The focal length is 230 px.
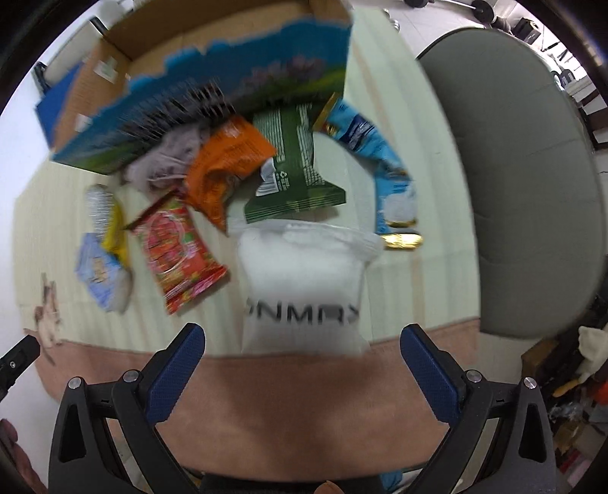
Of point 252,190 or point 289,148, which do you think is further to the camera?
point 252,190

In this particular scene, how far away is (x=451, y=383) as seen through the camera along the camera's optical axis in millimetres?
63

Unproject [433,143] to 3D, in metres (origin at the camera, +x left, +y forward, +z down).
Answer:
(-0.129, 0.195, -0.116)

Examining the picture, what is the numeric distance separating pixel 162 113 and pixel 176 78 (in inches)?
1.97

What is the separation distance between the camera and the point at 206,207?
18.6 cm

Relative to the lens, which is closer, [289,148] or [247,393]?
[289,148]

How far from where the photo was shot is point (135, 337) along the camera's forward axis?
21.0 centimetres

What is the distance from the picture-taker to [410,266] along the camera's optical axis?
0.20 m

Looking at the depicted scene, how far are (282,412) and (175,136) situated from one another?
0.30 m

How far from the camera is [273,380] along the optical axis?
0.21 m

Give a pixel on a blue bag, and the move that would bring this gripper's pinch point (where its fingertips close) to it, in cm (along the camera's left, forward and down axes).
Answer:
(380, 163), offset (-6.4, 6.3, -12.0)

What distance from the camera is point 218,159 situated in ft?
0.55

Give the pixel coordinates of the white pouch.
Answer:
(304, 281)

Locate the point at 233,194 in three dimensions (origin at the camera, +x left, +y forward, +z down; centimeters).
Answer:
(6.9, 20.5, -5.8)

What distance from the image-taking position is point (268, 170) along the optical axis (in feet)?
0.57

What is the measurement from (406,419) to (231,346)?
0.21 metres

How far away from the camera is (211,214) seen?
0.19m

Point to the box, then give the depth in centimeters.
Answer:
(228,76), 13.7 centimeters

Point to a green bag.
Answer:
(296,171)

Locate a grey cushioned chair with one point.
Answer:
[532, 171]

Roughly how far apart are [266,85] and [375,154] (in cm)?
11.4
